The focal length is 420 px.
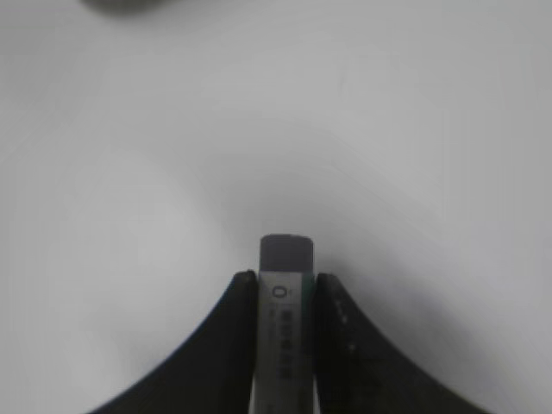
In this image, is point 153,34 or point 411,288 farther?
point 153,34

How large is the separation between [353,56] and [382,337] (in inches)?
5.19

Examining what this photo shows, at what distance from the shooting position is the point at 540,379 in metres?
0.158

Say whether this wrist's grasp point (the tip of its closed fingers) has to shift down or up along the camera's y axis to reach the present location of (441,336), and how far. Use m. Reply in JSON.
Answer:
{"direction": "down", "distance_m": 0.019}

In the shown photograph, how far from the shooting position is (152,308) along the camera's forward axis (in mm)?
161

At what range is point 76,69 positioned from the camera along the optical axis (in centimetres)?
18.1

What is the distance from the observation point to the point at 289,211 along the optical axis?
0.169m

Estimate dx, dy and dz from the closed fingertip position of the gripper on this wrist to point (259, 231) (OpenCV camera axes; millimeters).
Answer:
(-9, -19, 48)

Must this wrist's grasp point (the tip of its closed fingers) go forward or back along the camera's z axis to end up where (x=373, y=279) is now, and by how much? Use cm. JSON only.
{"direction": "forward", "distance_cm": 4.4}

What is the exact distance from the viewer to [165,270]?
164 millimetres

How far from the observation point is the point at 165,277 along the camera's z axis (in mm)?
164

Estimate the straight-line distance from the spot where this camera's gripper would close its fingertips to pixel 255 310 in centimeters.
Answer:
1.4

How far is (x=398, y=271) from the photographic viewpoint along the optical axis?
6.50 inches

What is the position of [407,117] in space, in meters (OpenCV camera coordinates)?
(0.055, -0.031, 0.178)

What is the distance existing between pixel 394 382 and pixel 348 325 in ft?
0.065

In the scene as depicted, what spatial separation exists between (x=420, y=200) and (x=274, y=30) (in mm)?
95

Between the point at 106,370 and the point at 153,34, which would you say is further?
the point at 153,34

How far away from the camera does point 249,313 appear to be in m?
0.100

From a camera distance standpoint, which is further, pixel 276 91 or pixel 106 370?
pixel 276 91

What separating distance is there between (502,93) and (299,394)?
14.8 cm

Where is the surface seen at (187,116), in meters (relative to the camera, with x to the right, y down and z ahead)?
(-0.037, -0.031, 0.177)

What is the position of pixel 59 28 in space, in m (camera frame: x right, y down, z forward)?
(-0.093, -0.070, 0.184)

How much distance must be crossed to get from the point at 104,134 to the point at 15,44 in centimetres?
5.8

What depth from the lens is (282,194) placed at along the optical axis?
17.1 cm
